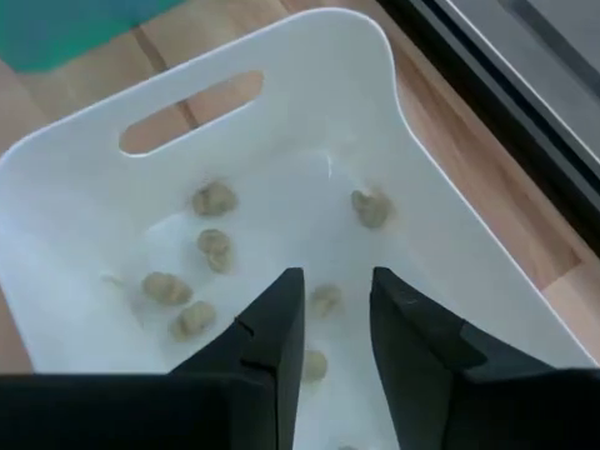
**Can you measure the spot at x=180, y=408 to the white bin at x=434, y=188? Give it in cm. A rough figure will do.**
roughly 14 cm

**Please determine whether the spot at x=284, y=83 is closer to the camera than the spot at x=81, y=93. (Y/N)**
Y

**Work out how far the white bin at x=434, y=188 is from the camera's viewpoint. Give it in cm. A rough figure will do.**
roughly 16 cm

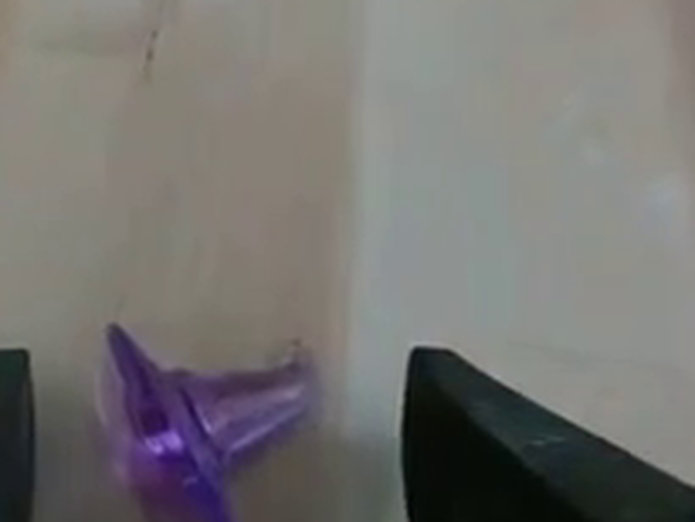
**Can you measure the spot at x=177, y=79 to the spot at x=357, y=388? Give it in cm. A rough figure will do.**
roughly 4 cm

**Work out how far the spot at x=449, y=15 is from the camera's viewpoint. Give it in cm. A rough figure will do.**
roughly 15 cm

